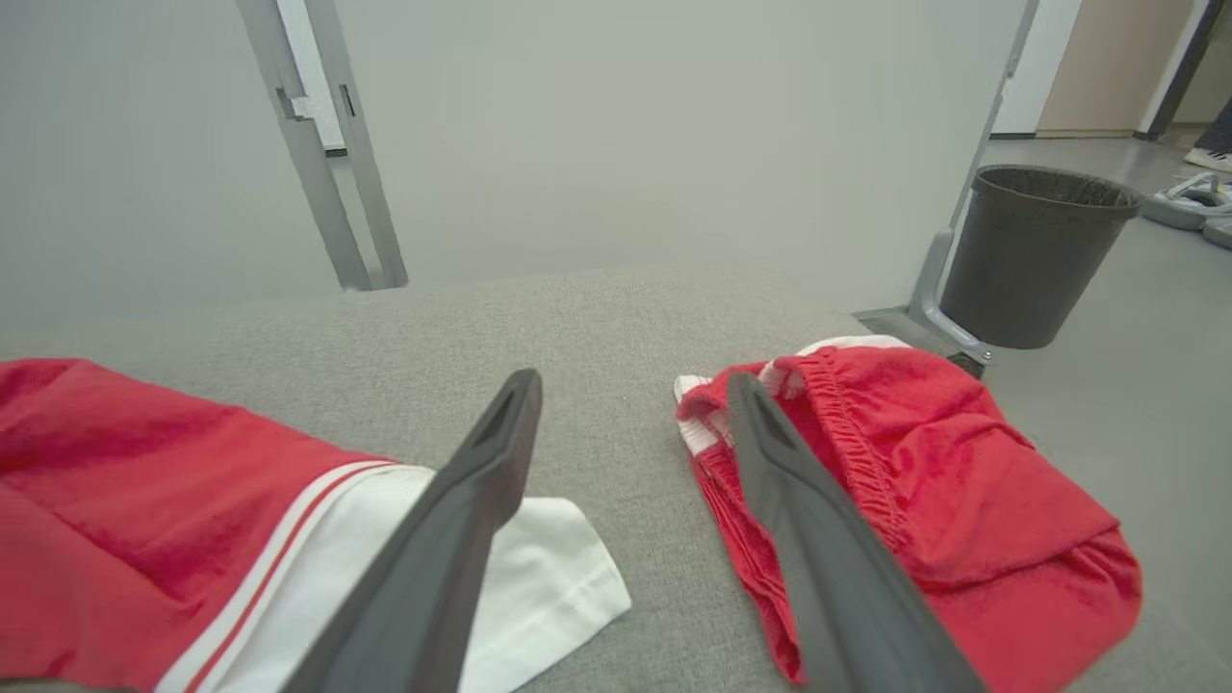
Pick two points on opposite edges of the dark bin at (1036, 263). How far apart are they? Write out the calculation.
Physical size ≈ 37.9 cm
Endpoints: (1013, 348), (1063, 169)
Size in pixels = √((1063 − 1013)² + (348 − 169)²) = 186 px
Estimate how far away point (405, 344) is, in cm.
31.6
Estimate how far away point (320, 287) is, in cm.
67.1
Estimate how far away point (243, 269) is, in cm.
63.1
